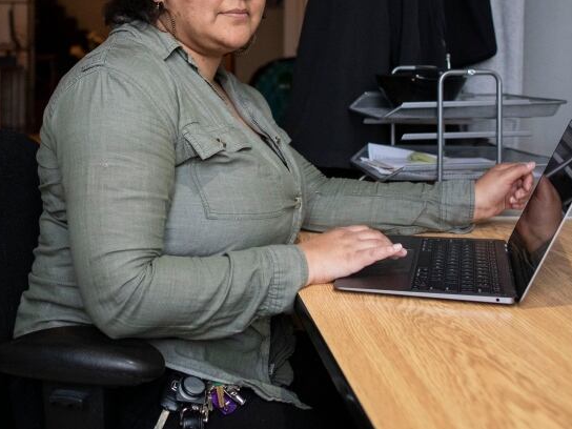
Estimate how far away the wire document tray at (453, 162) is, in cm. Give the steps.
Edges: (352, 162), (546, 165)
True size: about 39.0 cm
Size in the image = sqrt((546 - 352)^2 + (165 - 162)^2) = 194 px
Focal length: about 900 px
Distance = focal length * true size / size in the image = 900 * 39.0 / 194 = 180.9 cm
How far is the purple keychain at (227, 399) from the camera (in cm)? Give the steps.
Edges: (209, 399), (246, 399)
True size: about 5.2 cm
Size in the image = 246 - 209 = 37 px
Distance = focal length * true size / size in the image = 900 * 5.2 / 37 = 126.5 cm
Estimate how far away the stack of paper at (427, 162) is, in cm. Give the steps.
Edges: (353, 158), (481, 172)
True size: about 26.5 cm
Size in the image = sqrt((481 - 353)^2 + (172 - 158)^2) = 129 px
Distance = focal length * true size / size in the image = 900 * 26.5 / 129 = 184.9 cm
